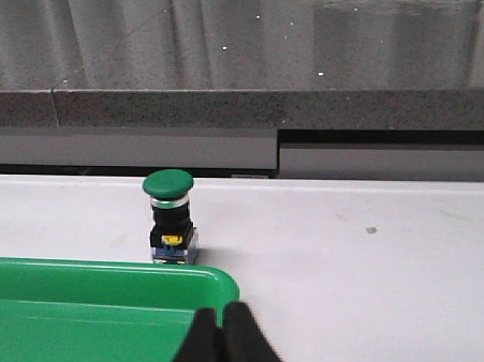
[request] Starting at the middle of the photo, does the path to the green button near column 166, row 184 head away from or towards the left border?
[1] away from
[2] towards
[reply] [2]
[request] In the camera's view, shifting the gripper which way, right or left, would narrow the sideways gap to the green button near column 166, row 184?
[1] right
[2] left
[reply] [2]
